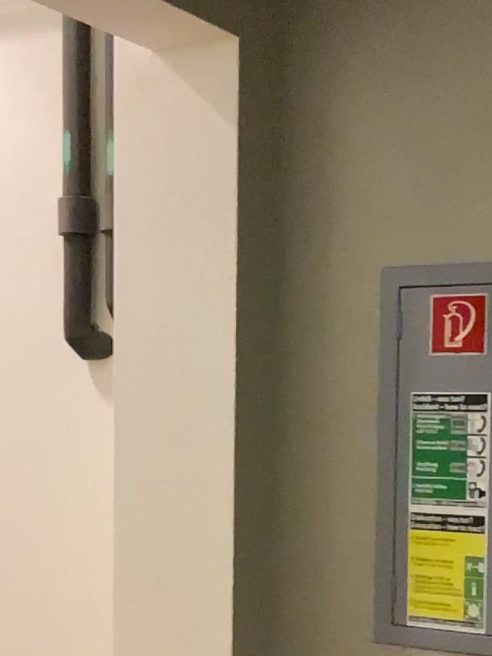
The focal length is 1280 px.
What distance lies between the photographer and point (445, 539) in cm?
314

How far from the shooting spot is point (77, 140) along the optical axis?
11.5 feet

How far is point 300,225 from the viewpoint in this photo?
341 cm

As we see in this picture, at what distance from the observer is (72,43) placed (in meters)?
3.49

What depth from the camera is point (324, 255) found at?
337 cm

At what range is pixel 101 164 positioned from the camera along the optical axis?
3.51 meters

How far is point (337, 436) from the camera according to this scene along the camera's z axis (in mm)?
3316

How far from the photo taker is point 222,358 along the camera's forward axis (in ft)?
10.8

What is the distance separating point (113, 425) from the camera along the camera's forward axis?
3.46m
